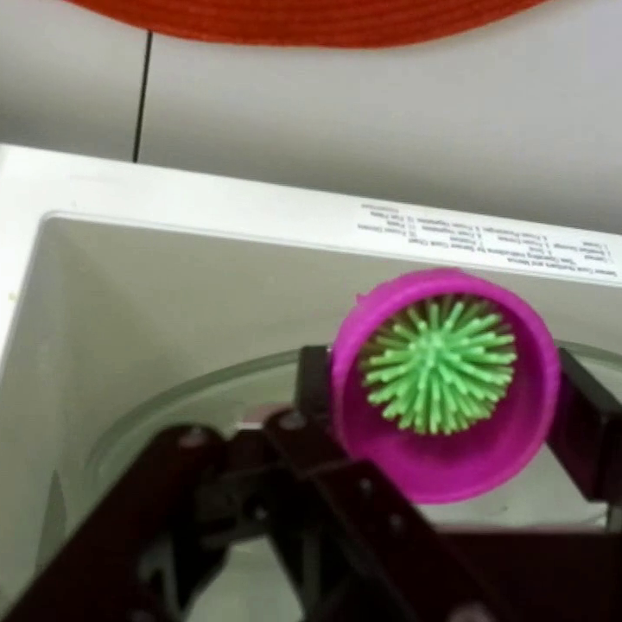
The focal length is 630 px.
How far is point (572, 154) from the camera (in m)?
0.29
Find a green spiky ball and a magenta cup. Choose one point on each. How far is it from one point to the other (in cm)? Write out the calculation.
Green spiky ball: at (439, 367), depth ≈ 15.8 cm
Magenta cup: at (448, 470), depth ≈ 16.7 cm
Difference across the image ≈ 2.8 cm
Depth difference = 16.7 − 15.8 = 0.9 cm
Distance = √(difference across the image² + depth difference²) = √(2.8² + 0.9²) = 2.9 cm
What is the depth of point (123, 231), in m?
0.24
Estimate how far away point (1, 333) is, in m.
0.20
